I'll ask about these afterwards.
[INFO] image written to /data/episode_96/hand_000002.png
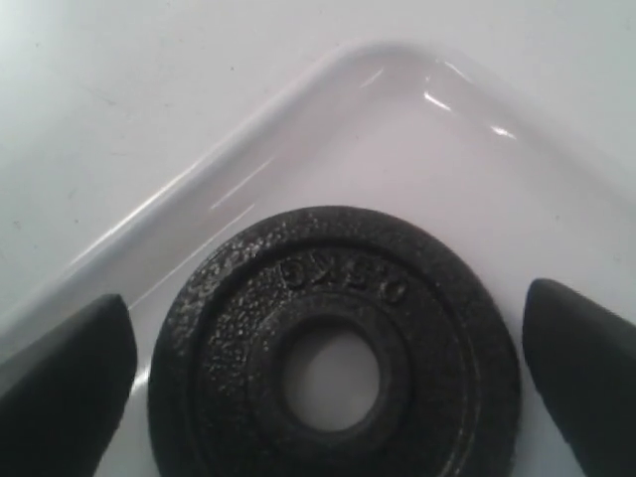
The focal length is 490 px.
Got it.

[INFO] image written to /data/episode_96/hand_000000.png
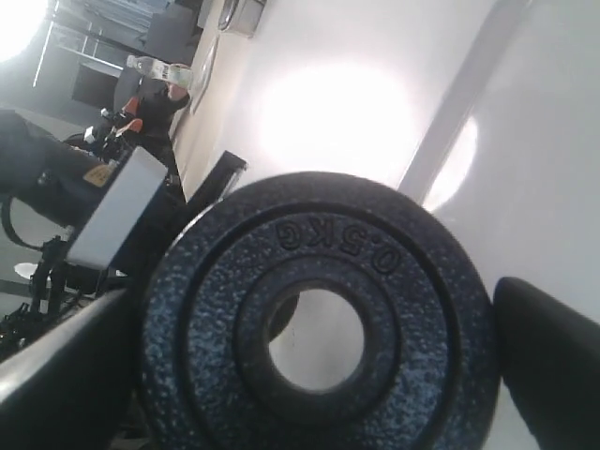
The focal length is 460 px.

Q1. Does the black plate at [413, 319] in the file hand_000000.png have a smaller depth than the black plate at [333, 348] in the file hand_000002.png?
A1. yes

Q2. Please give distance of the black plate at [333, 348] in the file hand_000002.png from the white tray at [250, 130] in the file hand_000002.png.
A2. about 7.8 cm

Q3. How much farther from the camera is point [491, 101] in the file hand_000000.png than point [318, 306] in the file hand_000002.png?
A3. 13.0 cm

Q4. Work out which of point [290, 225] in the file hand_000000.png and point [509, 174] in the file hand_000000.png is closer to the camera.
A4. point [290, 225] in the file hand_000000.png

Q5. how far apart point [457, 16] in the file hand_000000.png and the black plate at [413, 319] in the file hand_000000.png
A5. about 28.0 cm

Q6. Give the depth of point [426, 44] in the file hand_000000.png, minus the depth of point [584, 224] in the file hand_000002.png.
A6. 18.5 cm

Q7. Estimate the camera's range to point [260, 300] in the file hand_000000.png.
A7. about 9.1 cm

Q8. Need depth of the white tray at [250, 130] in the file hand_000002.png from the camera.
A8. about 16.7 cm

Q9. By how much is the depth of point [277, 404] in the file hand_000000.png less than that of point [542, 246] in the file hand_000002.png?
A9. 6.0 cm

